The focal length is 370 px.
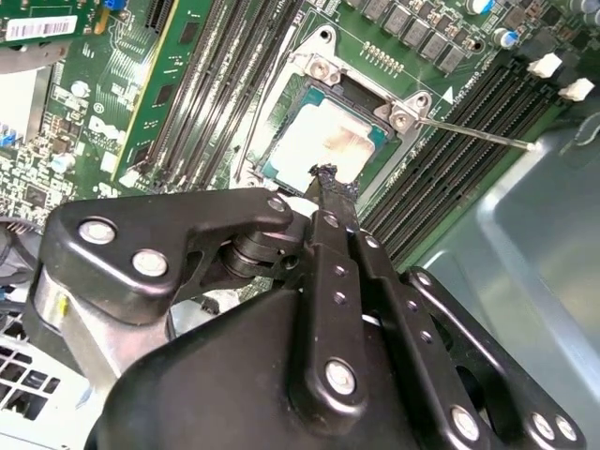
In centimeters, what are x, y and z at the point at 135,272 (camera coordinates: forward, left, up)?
(6.5, 2.9, -0.9)

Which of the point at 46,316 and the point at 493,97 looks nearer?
the point at 46,316

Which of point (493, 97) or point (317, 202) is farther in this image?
point (493, 97)

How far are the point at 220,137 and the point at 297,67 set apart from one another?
5.2cm

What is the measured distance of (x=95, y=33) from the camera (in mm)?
161

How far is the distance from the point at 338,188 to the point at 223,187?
8.0 centimetres

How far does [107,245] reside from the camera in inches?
2.65

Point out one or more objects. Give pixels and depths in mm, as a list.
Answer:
- thin locking lever (478, 133): 185 mm

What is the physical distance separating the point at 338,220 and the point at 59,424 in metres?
0.22

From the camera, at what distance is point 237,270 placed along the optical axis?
0.357 feet

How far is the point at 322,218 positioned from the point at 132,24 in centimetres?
13.1

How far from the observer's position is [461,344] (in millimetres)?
103

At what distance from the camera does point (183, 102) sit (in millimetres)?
182

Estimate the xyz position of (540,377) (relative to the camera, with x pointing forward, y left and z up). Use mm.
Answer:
(135, -89, -57)

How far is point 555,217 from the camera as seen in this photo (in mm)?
165

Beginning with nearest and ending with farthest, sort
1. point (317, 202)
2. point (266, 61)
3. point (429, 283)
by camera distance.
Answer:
point (429, 283), point (317, 202), point (266, 61)

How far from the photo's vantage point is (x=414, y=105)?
0.18 meters

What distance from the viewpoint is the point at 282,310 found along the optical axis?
80 millimetres
